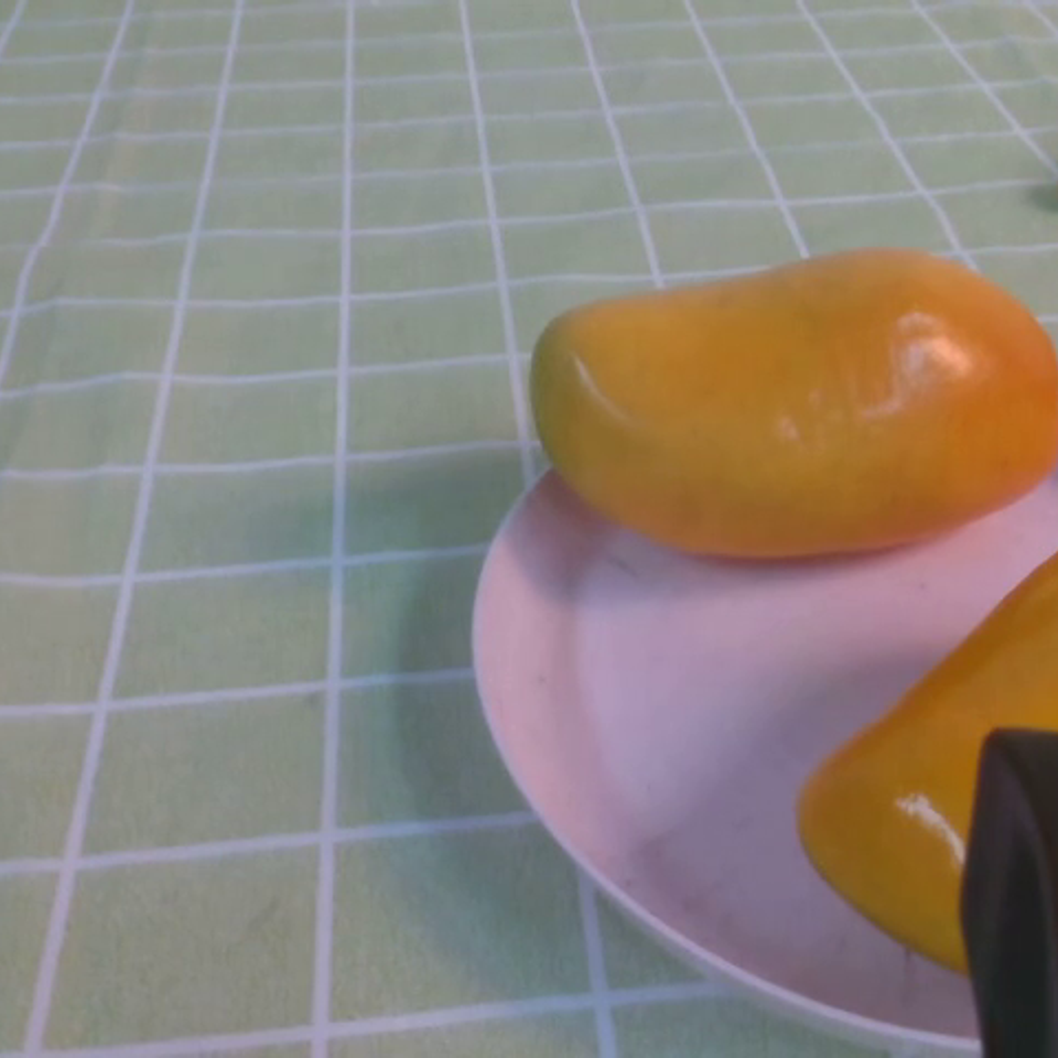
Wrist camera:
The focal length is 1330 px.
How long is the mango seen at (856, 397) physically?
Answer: 10.9 centimetres
